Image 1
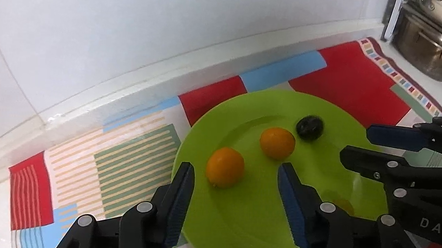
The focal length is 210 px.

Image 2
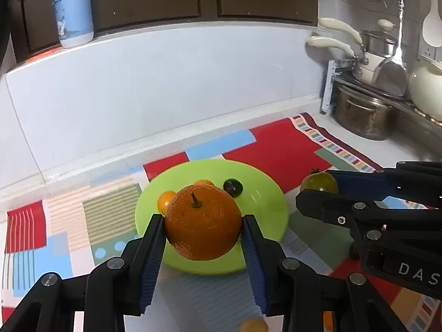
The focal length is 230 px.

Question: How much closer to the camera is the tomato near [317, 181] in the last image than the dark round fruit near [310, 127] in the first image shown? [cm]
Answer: 7.4 centimeters

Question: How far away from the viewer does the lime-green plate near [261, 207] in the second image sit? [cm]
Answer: 32.4 centimeters

